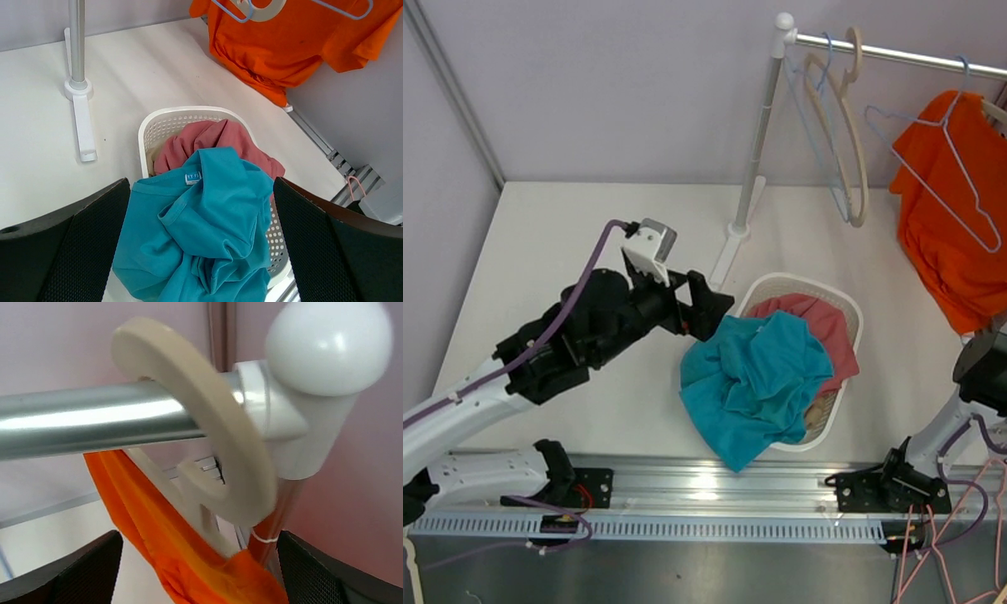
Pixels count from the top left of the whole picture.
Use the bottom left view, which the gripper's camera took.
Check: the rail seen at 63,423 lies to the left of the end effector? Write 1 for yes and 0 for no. 1
